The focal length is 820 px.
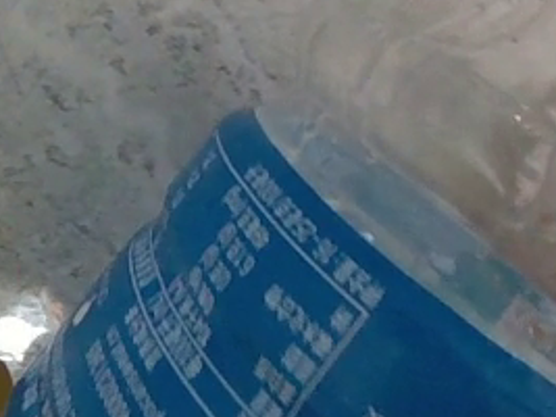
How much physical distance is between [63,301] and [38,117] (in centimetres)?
2.7

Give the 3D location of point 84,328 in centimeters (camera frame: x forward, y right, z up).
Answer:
(8.4, -1.9, -1.1)

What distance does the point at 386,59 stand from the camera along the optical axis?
110 mm

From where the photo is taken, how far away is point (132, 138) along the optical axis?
113 millimetres

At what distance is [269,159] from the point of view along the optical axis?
0.076 metres

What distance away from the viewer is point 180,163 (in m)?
0.115

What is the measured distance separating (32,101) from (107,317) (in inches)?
1.52

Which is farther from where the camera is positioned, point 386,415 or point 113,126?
point 113,126

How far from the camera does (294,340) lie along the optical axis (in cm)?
7.0

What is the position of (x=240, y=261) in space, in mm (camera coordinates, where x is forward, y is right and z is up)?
(74, -3, -4)

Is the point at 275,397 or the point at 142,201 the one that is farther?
the point at 142,201

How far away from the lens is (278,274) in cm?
7.2

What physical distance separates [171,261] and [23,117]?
0.041 metres

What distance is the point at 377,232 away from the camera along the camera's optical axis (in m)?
0.070

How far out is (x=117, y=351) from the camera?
0.079 m

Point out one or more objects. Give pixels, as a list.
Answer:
- blue-labelled clear bottle (521, 219)
